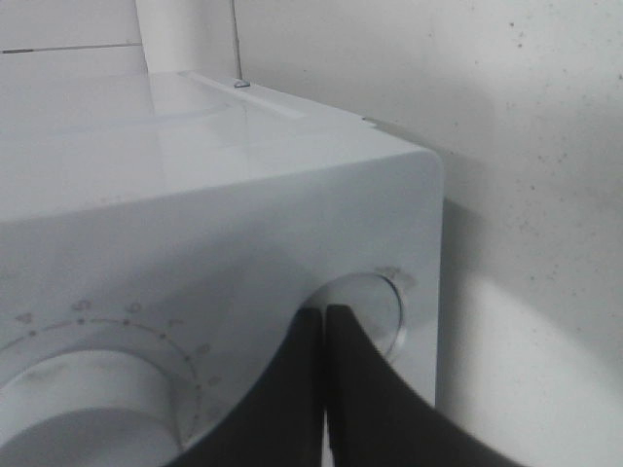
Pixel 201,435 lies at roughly 4 in from the camera.
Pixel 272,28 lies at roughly 11 in from the camera.
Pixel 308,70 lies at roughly 9 in from the camera.
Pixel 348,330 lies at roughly 4 in from the camera.
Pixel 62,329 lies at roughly 4 in from the camera.
